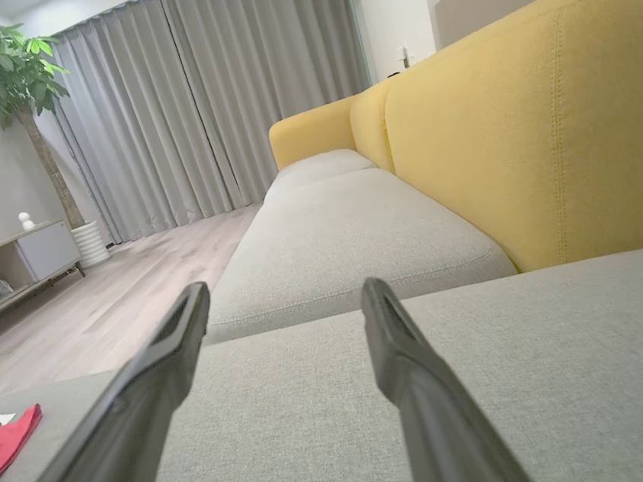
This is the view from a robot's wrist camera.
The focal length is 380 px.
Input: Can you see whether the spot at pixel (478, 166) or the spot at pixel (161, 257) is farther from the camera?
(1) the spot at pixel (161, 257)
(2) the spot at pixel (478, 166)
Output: 1
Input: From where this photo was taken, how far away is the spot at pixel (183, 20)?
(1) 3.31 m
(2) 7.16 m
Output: 1
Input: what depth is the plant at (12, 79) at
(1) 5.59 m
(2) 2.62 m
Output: 2
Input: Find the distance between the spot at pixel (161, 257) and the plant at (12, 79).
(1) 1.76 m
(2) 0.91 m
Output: 1
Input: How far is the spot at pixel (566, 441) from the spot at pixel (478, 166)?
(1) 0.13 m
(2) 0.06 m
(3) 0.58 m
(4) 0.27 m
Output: 3
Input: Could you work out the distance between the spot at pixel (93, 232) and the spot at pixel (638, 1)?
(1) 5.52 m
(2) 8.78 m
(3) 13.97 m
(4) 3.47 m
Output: 4
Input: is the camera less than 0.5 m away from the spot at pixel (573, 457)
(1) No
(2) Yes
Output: 2
